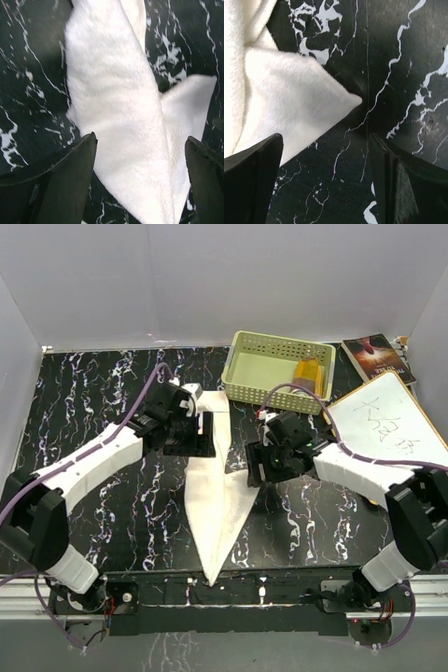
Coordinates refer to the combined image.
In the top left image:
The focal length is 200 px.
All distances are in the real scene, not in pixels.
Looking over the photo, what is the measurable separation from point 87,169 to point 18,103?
0.453ft

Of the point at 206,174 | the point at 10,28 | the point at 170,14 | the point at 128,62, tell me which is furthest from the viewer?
the point at 170,14

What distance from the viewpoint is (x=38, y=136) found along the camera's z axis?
0.808 ft

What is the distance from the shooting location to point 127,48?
0.18m

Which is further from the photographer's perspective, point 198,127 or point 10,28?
point 198,127

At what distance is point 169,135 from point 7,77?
20.0 centimetres

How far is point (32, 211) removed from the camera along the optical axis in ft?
0.24

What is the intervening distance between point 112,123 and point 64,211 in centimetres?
12.9

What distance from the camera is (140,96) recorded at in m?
0.21

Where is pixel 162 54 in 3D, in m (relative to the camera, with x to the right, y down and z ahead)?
(0.063, -0.073, 0.248)

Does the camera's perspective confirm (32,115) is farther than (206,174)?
Yes

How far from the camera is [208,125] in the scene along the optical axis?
0.29m

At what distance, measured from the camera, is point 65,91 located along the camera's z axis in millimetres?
238

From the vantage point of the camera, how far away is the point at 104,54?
17.5 cm

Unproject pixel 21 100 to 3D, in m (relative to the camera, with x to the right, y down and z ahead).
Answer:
(-0.096, -0.012, 0.232)

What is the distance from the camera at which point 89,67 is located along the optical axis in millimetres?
179

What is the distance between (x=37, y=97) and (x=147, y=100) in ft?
0.40
